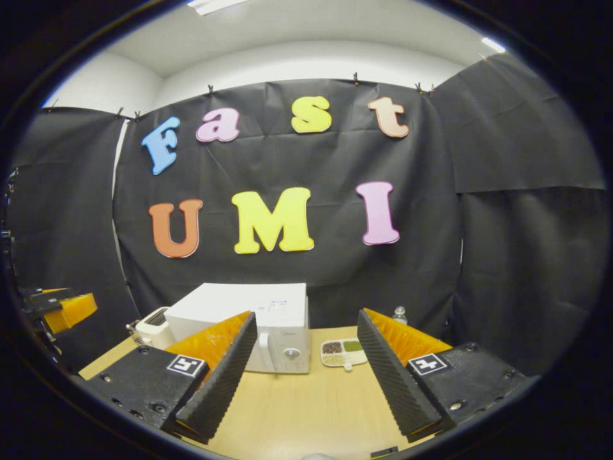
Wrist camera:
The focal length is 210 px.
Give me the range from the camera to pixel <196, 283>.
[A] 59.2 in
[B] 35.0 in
B
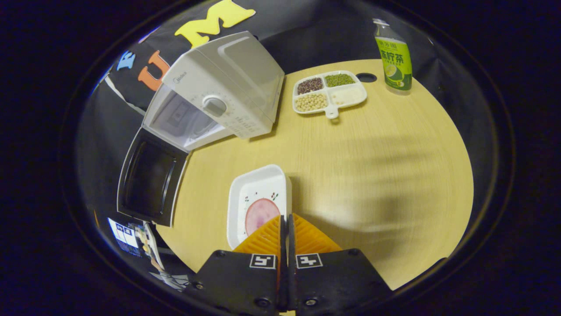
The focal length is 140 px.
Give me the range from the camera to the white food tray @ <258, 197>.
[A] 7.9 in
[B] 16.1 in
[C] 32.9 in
A
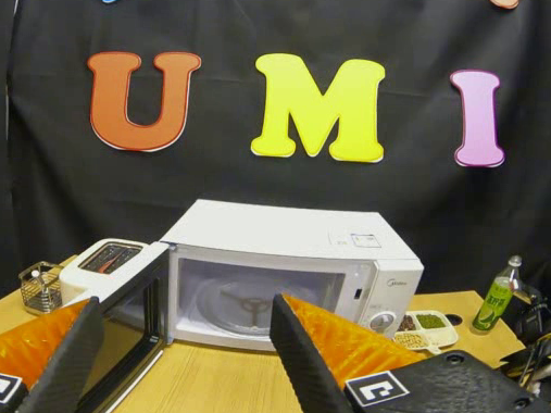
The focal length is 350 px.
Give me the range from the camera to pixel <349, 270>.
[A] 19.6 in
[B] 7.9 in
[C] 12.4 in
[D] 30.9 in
A
